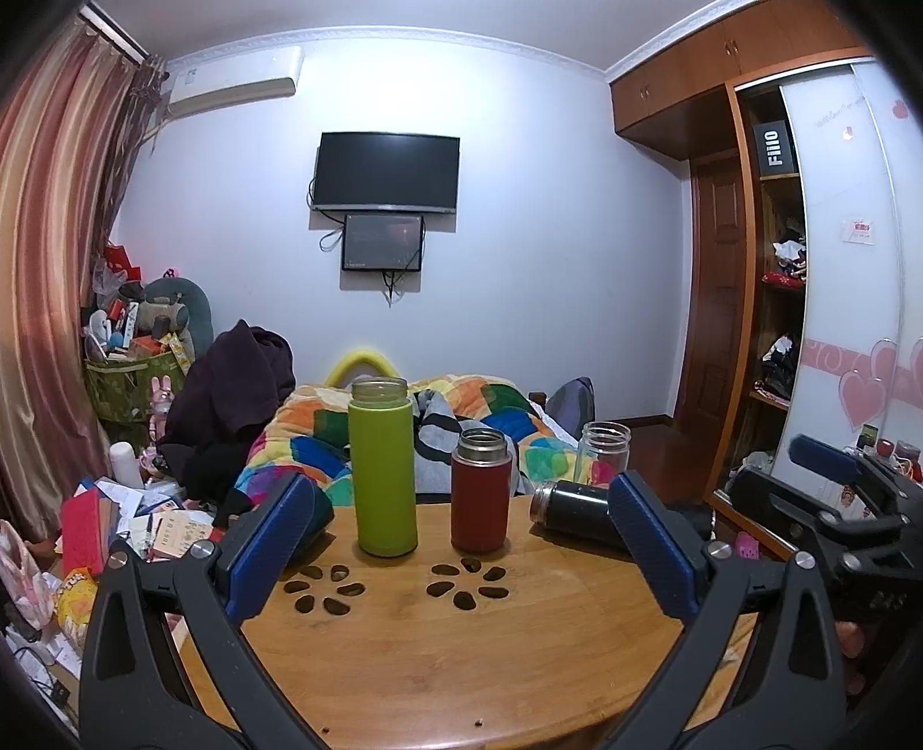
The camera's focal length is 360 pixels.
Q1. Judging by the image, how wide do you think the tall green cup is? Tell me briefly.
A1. Maybe 6.0 cm.

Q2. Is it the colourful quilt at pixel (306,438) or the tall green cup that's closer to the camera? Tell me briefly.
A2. The tall green cup is nearer the lens.

